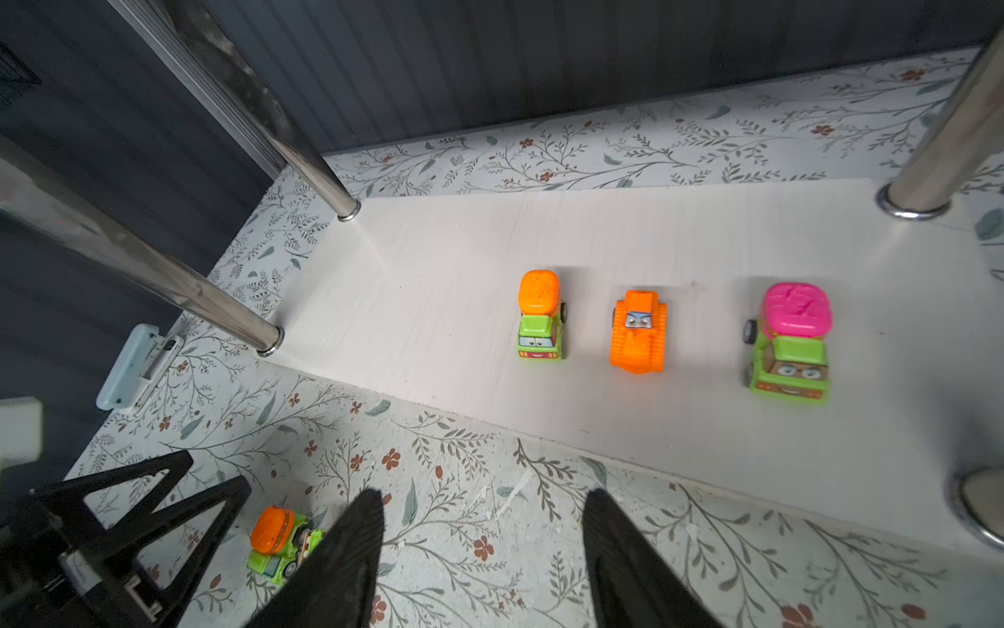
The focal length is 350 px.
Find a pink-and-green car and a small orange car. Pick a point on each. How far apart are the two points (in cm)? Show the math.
Pink-and-green car: at (786, 373), depth ≈ 16.8 cm
Small orange car: at (639, 315), depth ≈ 19.5 cm
Difference in the image plane ≈ 6.4 cm
Depth difference = 19.5 - 16.8 = 2.7 cm
Distance = √(difference in the image plane² + depth difference²) = √(6.4² + 2.7²) = 6.9 cm
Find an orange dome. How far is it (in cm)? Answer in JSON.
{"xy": [273, 528], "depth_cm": 27.3}
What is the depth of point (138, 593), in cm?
18.8
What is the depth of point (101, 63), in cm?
50.5
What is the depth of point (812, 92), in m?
0.35
